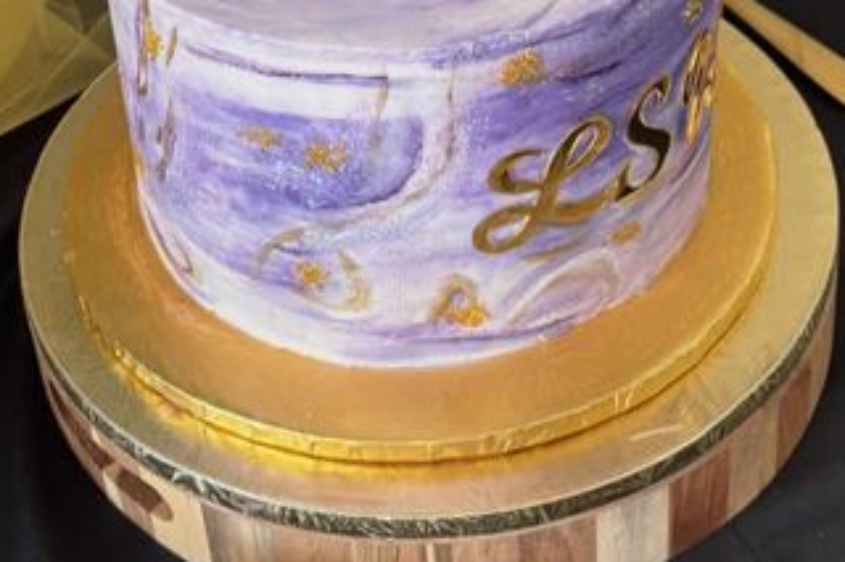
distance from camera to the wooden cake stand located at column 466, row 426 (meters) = 1.08
